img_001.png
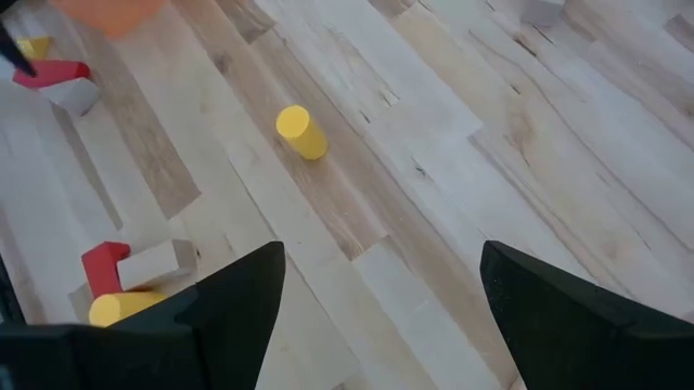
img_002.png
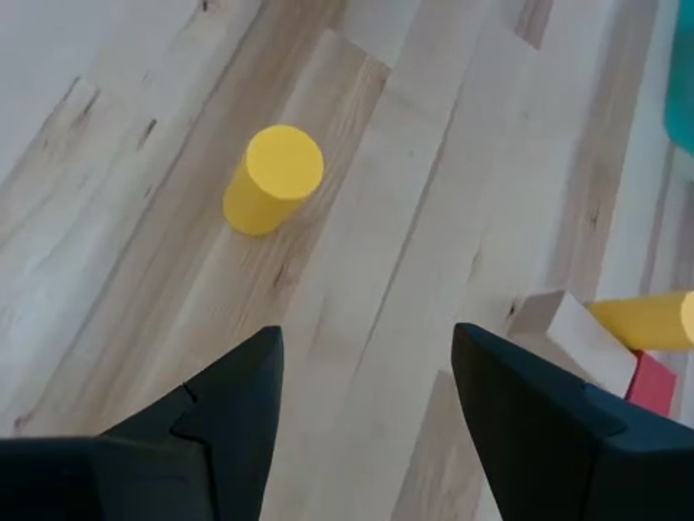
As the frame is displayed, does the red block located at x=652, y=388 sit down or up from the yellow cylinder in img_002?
down
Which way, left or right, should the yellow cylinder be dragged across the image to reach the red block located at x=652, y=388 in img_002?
right
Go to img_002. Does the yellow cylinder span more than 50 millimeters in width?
No
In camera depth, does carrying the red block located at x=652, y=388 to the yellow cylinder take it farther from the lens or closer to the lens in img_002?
closer
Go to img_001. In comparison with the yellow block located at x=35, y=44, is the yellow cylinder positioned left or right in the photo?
right
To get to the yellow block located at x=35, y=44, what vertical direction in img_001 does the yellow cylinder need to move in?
up
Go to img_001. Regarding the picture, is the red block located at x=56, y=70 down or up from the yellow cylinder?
up
